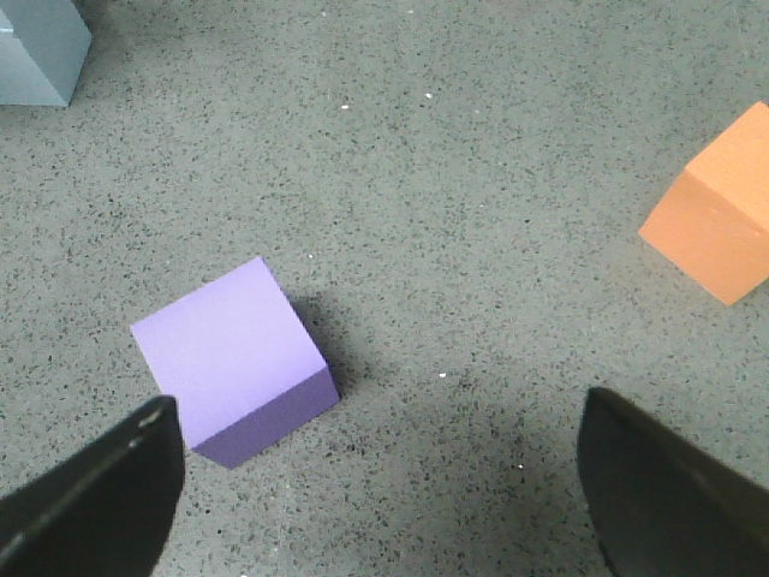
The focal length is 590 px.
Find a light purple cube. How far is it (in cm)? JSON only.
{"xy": [228, 349], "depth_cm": 24.3}
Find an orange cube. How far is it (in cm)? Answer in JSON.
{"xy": [709, 225], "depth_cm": 28.4}
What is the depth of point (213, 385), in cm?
23.7
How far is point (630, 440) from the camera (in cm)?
9.6
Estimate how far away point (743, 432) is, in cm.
28.3
